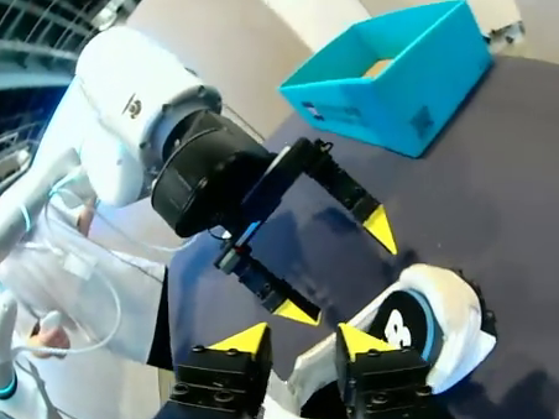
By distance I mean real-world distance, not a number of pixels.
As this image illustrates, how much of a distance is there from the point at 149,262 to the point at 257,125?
1.326 metres

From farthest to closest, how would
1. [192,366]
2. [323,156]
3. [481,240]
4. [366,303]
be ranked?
[366,303] → [481,240] → [323,156] → [192,366]

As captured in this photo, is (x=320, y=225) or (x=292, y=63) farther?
(x=292, y=63)

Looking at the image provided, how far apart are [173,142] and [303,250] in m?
0.273

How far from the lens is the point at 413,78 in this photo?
28.0cm

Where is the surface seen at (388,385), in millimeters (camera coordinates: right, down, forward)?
(35, 57, 65)

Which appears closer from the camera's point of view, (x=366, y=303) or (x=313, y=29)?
(x=366, y=303)

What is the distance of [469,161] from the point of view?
0.269m

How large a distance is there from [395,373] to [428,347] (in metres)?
0.084

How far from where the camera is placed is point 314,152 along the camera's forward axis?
0.179 meters

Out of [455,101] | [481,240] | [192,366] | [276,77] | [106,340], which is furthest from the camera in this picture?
[276,77]

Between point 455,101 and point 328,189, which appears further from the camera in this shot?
point 455,101

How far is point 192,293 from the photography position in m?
0.613

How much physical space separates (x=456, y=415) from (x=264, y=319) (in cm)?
30.5

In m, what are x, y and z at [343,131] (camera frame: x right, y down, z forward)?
(0.125, -0.158, 0.497)

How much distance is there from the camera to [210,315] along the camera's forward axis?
0.495m

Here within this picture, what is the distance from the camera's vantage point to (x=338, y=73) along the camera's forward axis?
0.611m

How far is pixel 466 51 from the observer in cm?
28.6

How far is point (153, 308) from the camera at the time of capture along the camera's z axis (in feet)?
2.425

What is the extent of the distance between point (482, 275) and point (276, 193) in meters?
0.212

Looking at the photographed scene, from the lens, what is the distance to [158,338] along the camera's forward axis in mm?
704

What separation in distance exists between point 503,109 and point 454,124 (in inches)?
3.54

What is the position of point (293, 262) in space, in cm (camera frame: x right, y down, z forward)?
(2.2, 8.4, 40.9)
